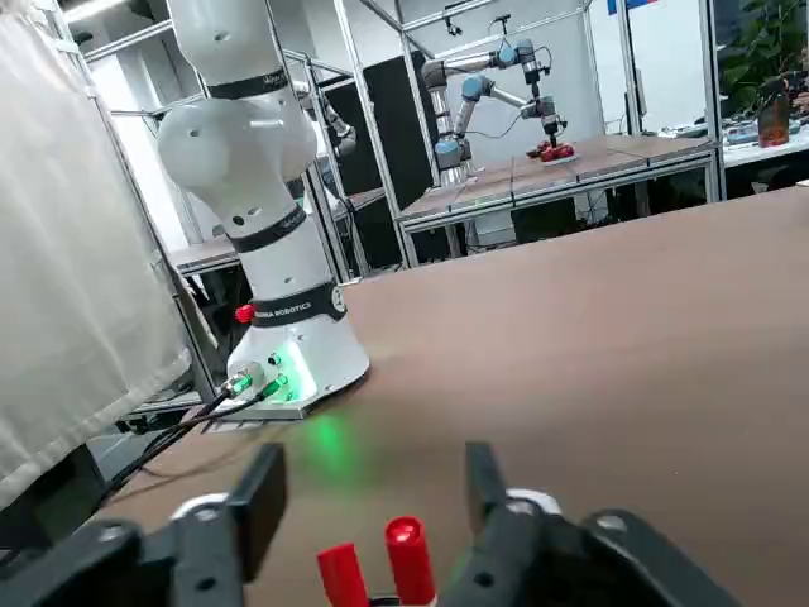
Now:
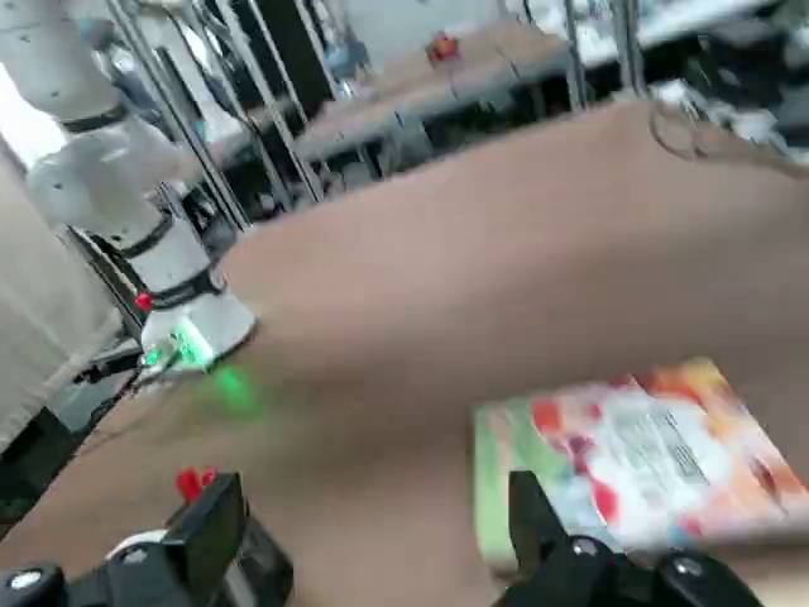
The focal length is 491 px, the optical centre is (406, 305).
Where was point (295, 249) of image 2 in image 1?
[412, 298]
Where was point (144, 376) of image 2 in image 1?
[224, 408]
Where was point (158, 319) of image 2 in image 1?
[258, 337]
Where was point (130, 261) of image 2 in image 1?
[245, 257]
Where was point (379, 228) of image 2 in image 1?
[524, 283]
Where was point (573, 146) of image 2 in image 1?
[776, 216]
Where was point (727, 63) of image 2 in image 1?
out of view
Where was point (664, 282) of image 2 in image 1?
out of view
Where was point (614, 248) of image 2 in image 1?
out of view
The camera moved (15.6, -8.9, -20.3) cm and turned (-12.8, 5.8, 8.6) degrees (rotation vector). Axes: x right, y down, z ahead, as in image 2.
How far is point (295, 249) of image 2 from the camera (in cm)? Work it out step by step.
Match in image 1: (412, 298)
Lens distortion: small
Without the rotation = (412, 298) rotated by (12.8, -5.8, -8.6) degrees = (352, 189)
Disparity in y = 189 - 249 = -60 px
Pixels from centre = 189 - 305 = -116 px
Depth = (focal length * move down - pixels from centre * move ahead) / disparity = (491 * (-8.9) - (-116) * (-20.3)) / (-60) = (-4369.9 - 2354.8) / (-60) = -6724.7 / (-60) = 112.1 cm
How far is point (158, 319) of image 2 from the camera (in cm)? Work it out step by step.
Match in image 1: (258, 337)
Lens distortion: small
Without the rotation = (258, 337) rotated by (12.8, -5.8, -8.6) degrees = (199, 253)
Disparity in y = 253 - 319 = -66 px
Pixels from centre = 253 - 305 = -52 px
Depth = (focal length * move down - pixels from centre * move ahead) / disparity = (491 * (-8.9) - (-52) * (-20.3)) / (-66) = (-4369.9 - 1055.6) / (-66) = -5425.5 / (-66) = 82.2 cm
